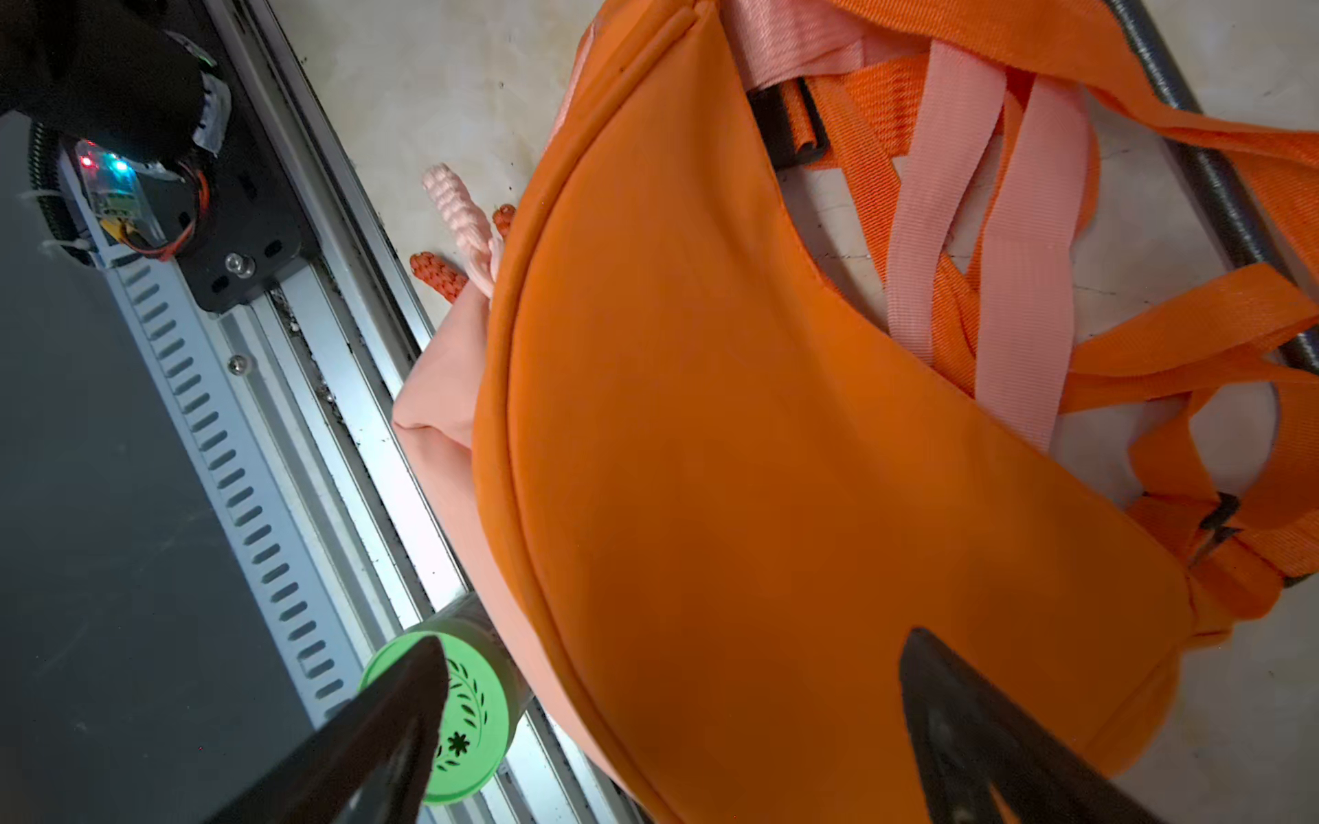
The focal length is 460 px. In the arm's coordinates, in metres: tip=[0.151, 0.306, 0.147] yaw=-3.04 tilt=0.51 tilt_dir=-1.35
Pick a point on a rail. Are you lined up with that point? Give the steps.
Rail: pixel (371, 441)
Going straight down, the gripper lands at: (684, 528)
Gap right in the image ≈ -0.169 m
Gap up in the image ≈ 0.038 m
Image right, in the arm's axes = (cos(yaw), sin(yaw)) = (cos(-3.04), sin(-3.04)) = (-0.995, -0.101)
Image up, in the arm's axes = (-sin(yaw), cos(yaw)) = (0.101, -0.995)
Move = gap right × image right + gap up × image up = -0.169 × (-0.995, -0.101) + 0.038 × (0.101, -0.995) = (0.172, -0.021) m
Goal = tip + move = (0.151, 0.306) + (0.172, -0.021) = (0.323, 0.285) m
Length of the move = √(0.172² + (-0.021)²) = 0.173 m
Lined up (within 0.02 m)? 0.173 ≥ 0.02, so no
